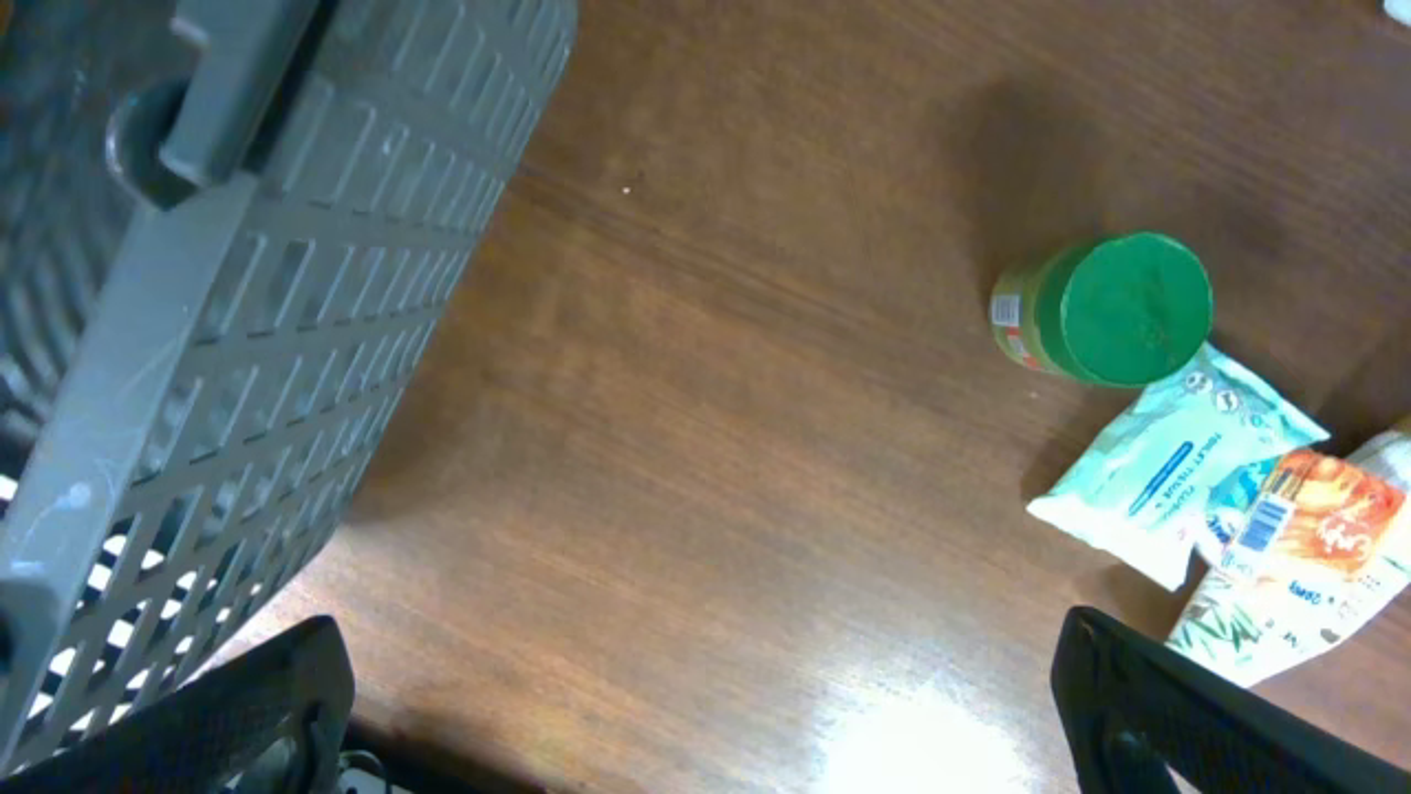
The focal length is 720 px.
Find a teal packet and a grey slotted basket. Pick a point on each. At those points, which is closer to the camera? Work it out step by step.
Teal packet: pixel (1207, 422), depth ≈ 34.6 cm
Grey slotted basket: pixel (276, 283), depth ≈ 17.3 cm
Depths: 17.3 < 34.6
Answer: grey slotted basket
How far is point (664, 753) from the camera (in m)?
0.422
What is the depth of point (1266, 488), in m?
0.355
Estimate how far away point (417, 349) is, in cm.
35.6
